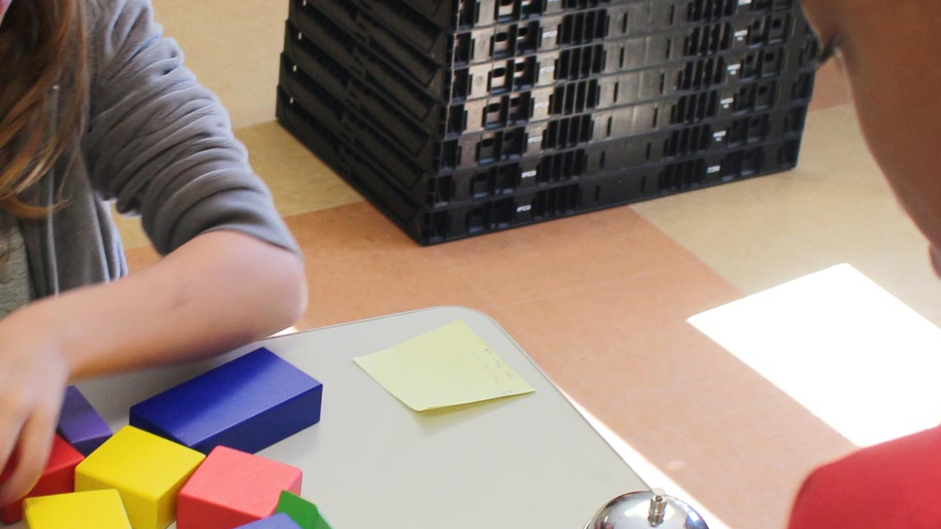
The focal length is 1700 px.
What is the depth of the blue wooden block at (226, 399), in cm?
109.3
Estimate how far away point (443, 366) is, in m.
1.167
